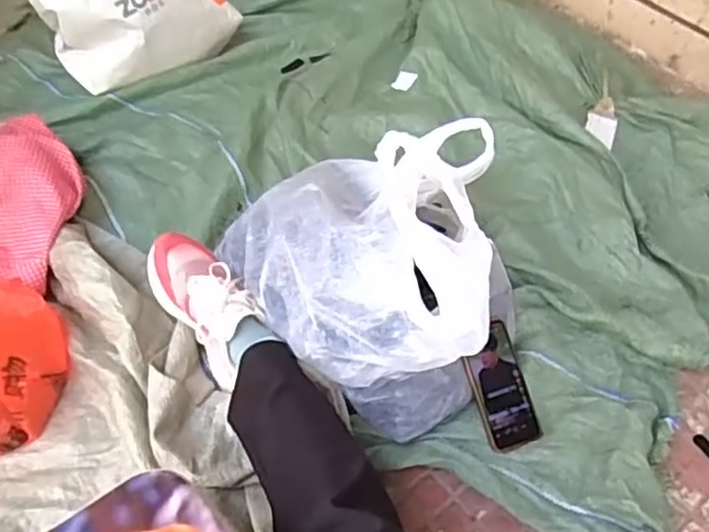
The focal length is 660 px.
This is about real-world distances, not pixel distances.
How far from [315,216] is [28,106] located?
0.753m

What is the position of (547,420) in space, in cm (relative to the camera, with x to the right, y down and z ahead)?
(25.7, 20.5, 86.1)

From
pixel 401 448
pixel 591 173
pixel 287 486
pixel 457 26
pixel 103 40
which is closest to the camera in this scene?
pixel 287 486

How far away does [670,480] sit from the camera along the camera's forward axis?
817 mm

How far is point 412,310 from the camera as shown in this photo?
0.747 m

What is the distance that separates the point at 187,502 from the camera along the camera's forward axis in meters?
0.543

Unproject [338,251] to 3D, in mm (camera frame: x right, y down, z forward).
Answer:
(-19, -17, 768)

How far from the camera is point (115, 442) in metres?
0.848

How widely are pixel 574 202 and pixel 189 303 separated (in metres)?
0.615

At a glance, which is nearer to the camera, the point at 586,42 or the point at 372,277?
the point at 372,277

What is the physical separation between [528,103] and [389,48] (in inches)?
14.12

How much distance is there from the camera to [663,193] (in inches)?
44.21

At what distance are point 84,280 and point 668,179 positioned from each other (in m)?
0.952

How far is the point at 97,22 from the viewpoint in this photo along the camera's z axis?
117.5cm

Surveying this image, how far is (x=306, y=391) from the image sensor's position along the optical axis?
745 millimetres

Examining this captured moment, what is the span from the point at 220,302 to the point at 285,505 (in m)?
0.275

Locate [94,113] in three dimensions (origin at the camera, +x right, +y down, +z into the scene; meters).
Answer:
(-0.477, -0.280, 1.240)

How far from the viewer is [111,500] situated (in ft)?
1.793

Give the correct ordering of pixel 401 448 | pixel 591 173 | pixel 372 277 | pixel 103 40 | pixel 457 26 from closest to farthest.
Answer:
pixel 372 277 → pixel 401 448 → pixel 591 173 → pixel 103 40 → pixel 457 26

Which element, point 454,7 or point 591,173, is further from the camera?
point 454,7

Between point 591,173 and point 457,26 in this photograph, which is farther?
point 457,26

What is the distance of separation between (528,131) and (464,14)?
35.0cm

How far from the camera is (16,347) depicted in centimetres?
84.5
